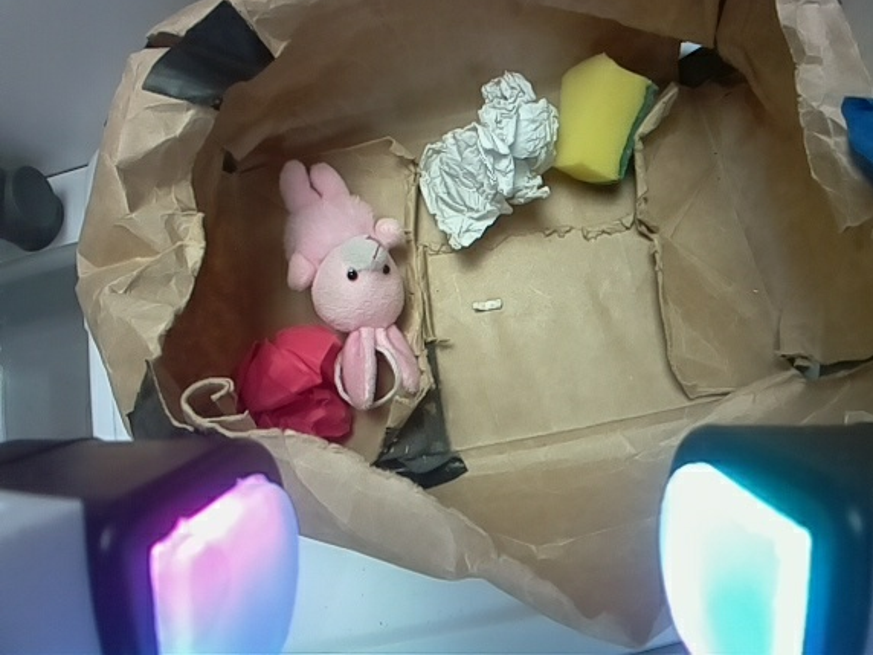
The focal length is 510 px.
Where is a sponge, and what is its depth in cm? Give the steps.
Position in the image: (605, 101)
Edge pixels: (573, 175), (617, 65)
Span in pixels = sqrt((617 - 573)**2 + (175 - 65)**2) = 118 px
Physical span ~ 5.2 cm
Depth = focal length * physical span / span in pixels = 510 * 5.2 / 118 = 22.5 cm
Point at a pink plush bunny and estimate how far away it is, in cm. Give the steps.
Position in the image: (338, 251)
Edge pixels: (293, 288), (400, 276)
Span in pixels = sqrt((400 - 293)**2 + (288 - 276)**2) = 108 px
Physical span ~ 4.5 cm
Depth = focal length * physical span / span in pixels = 510 * 4.5 / 108 = 21.2 cm
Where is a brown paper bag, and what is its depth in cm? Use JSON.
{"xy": [669, 296], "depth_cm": 22.6}
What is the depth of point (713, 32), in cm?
19.3
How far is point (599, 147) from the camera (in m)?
0.22
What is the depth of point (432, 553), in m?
0.10
